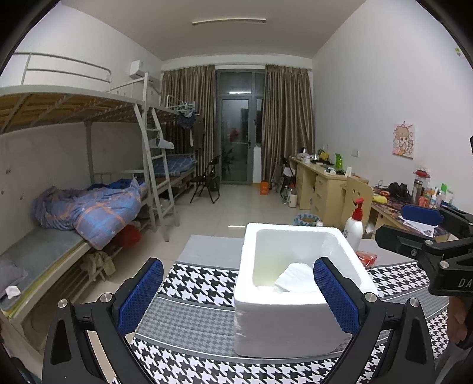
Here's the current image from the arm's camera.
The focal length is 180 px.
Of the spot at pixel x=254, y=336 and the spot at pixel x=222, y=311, the spot at pixel x=254, y=336 is higher.
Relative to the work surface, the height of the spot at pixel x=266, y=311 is 15.2 cm.
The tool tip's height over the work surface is 23.2 cm.
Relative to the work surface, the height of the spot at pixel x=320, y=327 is 11.2 cm.
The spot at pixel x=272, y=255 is 10.7 cm above the work surface.
